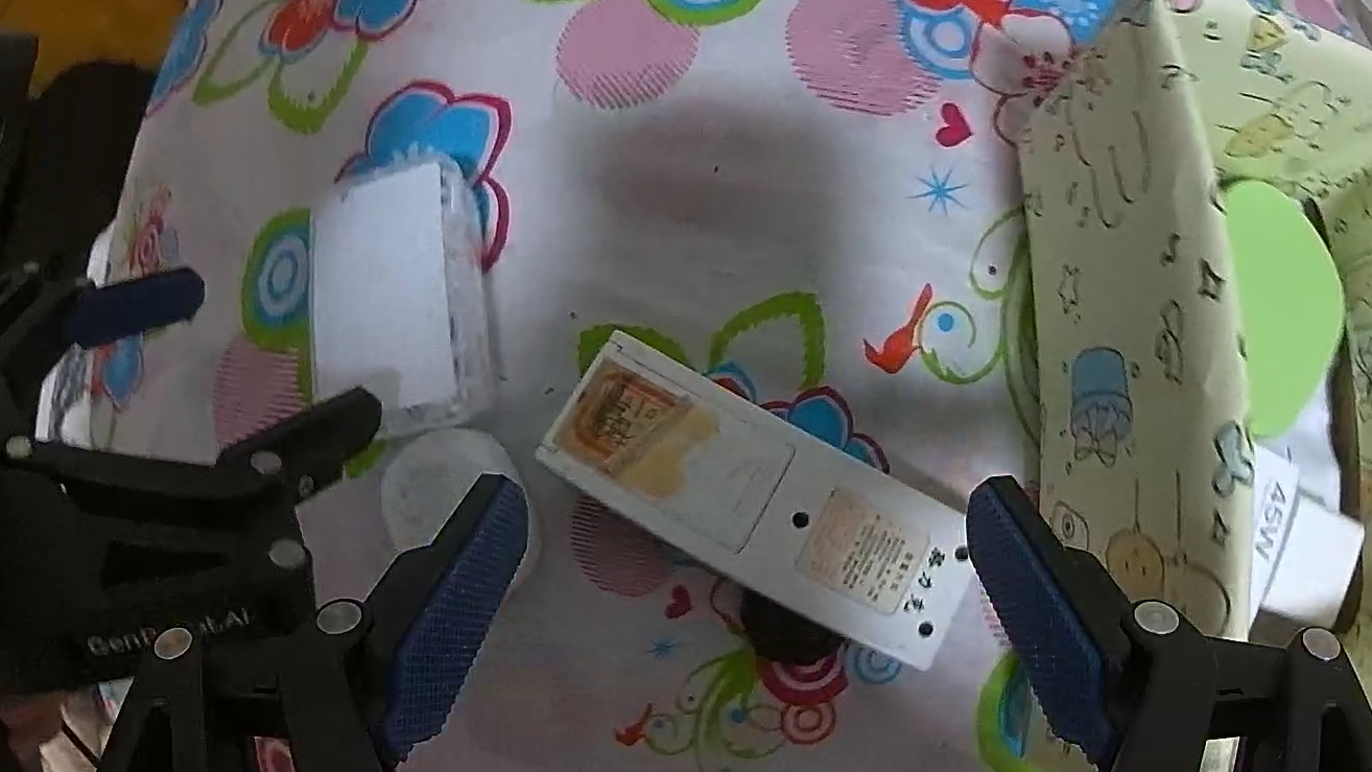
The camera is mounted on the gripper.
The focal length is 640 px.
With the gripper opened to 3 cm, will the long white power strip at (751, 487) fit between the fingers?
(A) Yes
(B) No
B
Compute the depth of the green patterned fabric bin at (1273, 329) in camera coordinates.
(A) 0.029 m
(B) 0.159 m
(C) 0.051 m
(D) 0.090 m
B
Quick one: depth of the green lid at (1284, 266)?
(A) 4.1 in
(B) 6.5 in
B
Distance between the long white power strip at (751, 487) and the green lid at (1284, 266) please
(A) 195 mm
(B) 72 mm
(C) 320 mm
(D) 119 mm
A
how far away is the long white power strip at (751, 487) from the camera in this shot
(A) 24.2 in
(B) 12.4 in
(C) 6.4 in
C
